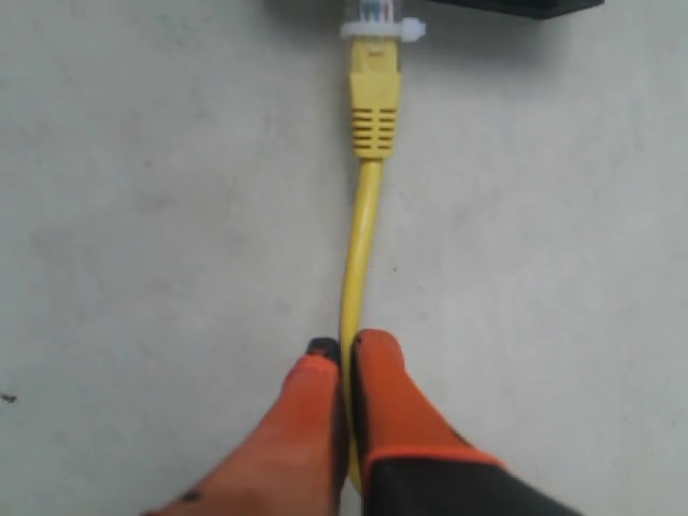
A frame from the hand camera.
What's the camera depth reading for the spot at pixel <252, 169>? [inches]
5.6
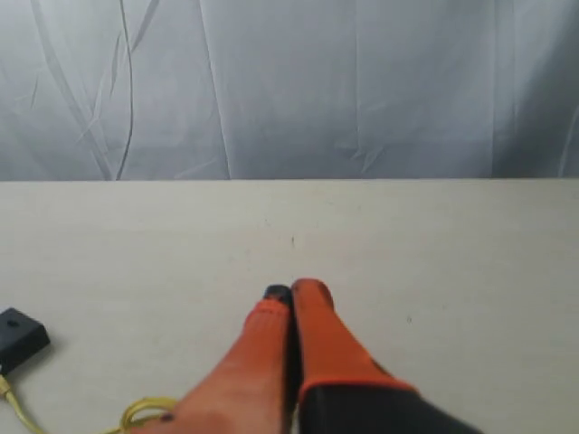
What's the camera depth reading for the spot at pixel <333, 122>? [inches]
30.5
